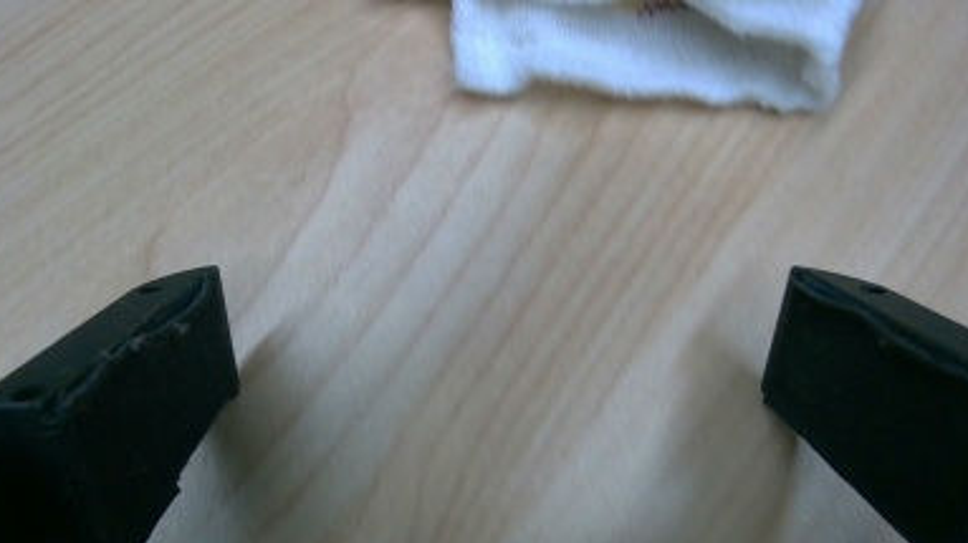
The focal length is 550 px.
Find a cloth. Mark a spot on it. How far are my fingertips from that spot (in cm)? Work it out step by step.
Where the fingertips would meet: pixel (509, 313), depth ≈ 11.2 cm
Cloth: pixel (711, 51), depth ≈ 12.6 cm
Ahead = object depth - fingertip depth = 12.6 - 11.2 = 1.4 cm
Right of the fingertips ≈ 4.8 cm
Down from the fingertips ≈ -6.0 cm
Straight-line distance = √(ahead² + right² + down²) = √(1.4² + 4.8² + (-6.0)²) = 7.8 cm
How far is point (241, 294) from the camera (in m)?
0.10
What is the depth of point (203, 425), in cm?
7.5
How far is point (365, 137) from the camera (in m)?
0.12
